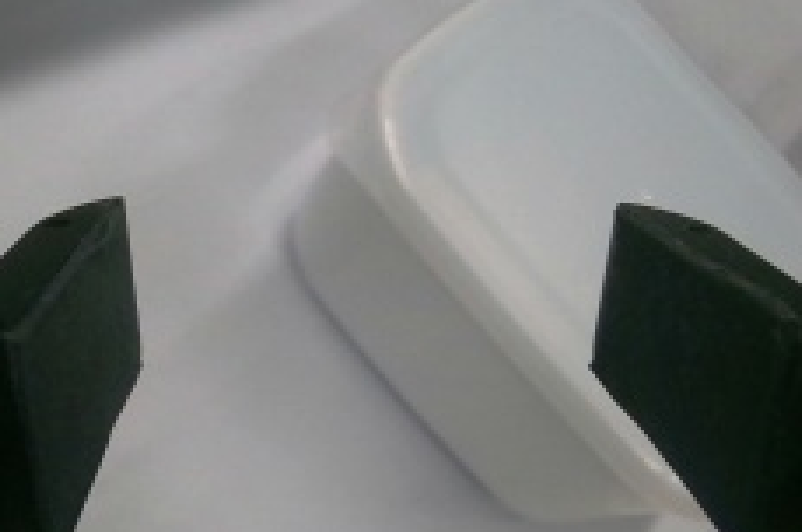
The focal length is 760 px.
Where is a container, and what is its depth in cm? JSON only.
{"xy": [607, 183], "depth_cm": 17.6}
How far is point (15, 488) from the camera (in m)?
0.073
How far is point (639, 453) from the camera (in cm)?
14.7
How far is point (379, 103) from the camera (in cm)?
15.4
